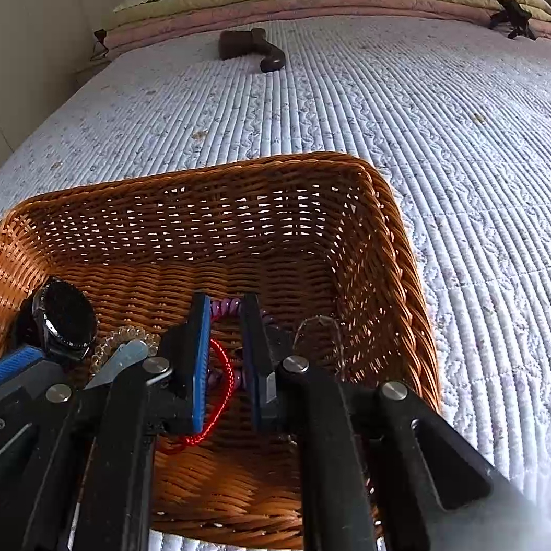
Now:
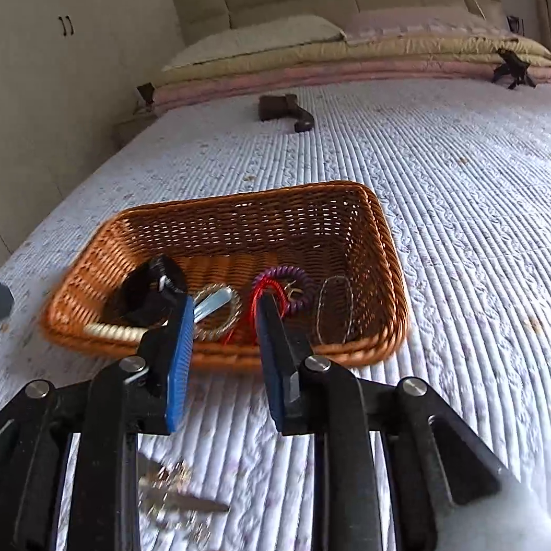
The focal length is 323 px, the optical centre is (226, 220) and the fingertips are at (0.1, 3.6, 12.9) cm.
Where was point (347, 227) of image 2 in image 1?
[337, 227]
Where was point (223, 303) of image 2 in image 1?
[136, 360]
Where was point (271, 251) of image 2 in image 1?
[218, 260]
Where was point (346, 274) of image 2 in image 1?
[334, 312]
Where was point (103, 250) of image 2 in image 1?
out of view
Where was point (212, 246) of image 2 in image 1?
[136, 250]
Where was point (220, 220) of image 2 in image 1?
[141, 213]
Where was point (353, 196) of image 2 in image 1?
[348, 180]
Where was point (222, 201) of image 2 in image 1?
[142, 186]
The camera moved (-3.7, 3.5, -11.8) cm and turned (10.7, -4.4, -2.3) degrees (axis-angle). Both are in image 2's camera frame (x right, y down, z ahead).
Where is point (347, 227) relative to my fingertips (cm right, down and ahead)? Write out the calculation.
In image 1: (337, 227)
Lens distortion: small
Without the rotation = (337, 227) rotated by (-10.7, 4.4, 2.3) degrees = (367, 295)
Parallax in y = 295 - 227 = 68 px
Pixels from centre = 295 - 220 = 75 px
Depth = (focal length · move down - pixels from centre · move ahead) / parallax = (323 · 3.5 - 75 · (-11.8)) / 68 = (1130.5 - (-885)) / 68 = 2015.5 / 68 = 29.6 cm
Right of the camera ≈ 11.8 cm
Down from the camera ≈ 0.6 cm
From the fingertips = (right, down, depth) - fingertips = (11.8, 0.6, 29.6) - (0.1, 3.6, 12.9) = (11.7, -3.0, 16.7) cm
Between the fingers? no
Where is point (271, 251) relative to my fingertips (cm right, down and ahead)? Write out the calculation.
In image 1: (218, 260)
Lens distortion: small
Without the rotation = (218, 260) rotated by (-10.7, 4.4, 2.3) degrees = (240, 324)
Parallax in y = 324 - 251 = 73 px
Pixels from centre = 324 - 220 = 104 px
Depth = (focal length · move down - pixels from centre · move ahead) / parallax = (323 · 3.5 - 104 · (-11.8)) / 73 = (1130.5 - (-1227.2)) / 73 = 2357.7 / 73 = 32.3 cm
Right of the camera = (x - centre x) · depth / focal length = (271 - 226) · 32.3 / 323 = 4.5 cm
Down from the camera = (y - centre y) · depth / focal length = (251 - 220) · 32.3 / 323 = 3.1 cm
From the fingertips = (right, down, depth) - fingertips = (4.5, 3.1, 32.3) - (0.1, 3.6, 12.9) = (4.4, -0.5, 19.4) cm
Between the fingers? no
